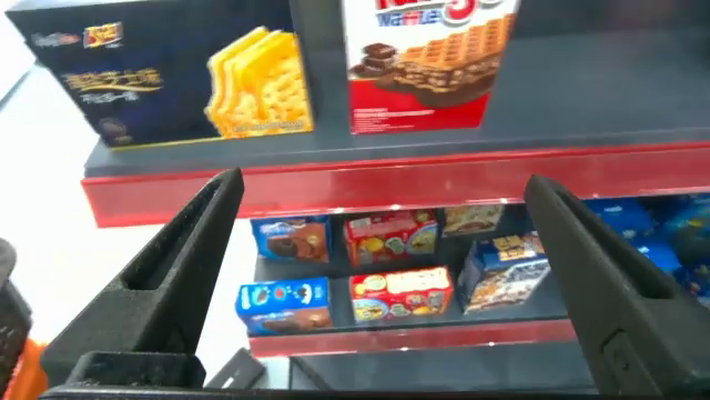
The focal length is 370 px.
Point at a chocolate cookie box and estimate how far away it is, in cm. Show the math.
Pixel: (284, 306)
Endpoints: (237, 311), (328, 303)
Size in the image = √((328 - 237)² + (311 - 303)²) = 91 px
Real size ≈ 13.2 cm
Depth = focal length · real size / size in the image = 370 · 13.2 / 91 = 53.7 cm
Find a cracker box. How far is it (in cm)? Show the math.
Pixel: (175, 70)
Endpoints: (53, 73), (303, 73)
Size in the image = 303 - 53 = 250 px
Real size ≈ 15.4 cm
Depth = focal length · real size / size in the image = 370 · 15.4 / 250 = 22.8 cm
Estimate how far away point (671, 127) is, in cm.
27.2
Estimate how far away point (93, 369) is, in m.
0.061
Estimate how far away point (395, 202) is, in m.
0.273
